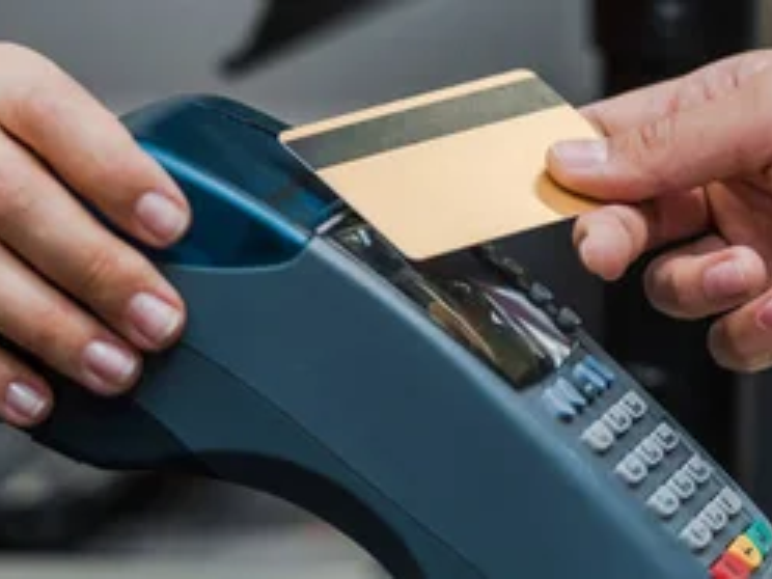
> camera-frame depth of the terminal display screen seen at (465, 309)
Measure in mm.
I'd estimate 926 millimeters.
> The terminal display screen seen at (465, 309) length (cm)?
It's about 7.3 centimeters long.
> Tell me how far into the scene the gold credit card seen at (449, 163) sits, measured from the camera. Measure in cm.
About 99.1 centimeters.
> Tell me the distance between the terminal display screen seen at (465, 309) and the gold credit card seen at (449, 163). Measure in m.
The distance is about 0.079 meters.
